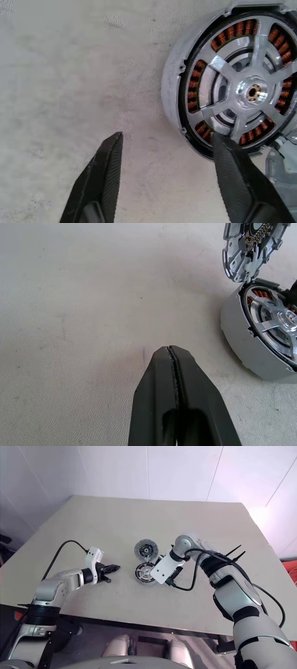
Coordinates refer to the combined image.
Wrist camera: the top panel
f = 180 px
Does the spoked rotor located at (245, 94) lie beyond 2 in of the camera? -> Yes.
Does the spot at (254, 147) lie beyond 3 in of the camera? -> Yes.
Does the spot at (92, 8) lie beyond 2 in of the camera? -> Yes.
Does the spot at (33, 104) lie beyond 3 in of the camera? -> Yes.
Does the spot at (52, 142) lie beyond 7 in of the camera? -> No.
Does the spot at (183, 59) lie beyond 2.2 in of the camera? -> Yes.
